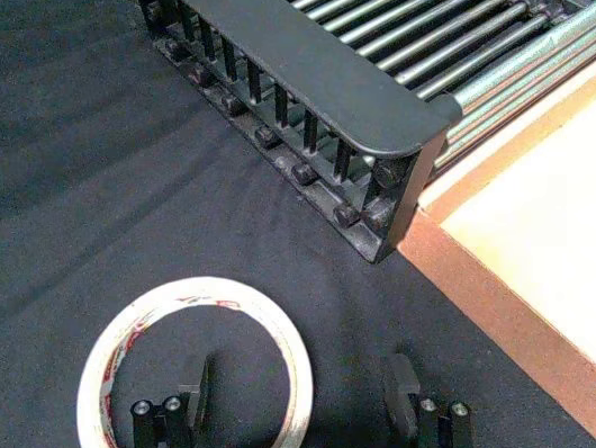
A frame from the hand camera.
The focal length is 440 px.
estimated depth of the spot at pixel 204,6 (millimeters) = 175
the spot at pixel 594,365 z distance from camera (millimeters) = 152
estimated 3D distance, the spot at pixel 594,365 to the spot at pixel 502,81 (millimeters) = 105
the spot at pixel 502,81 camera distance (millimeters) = 168
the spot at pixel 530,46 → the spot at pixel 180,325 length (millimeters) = 183
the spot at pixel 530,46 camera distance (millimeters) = 175
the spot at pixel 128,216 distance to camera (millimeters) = 225
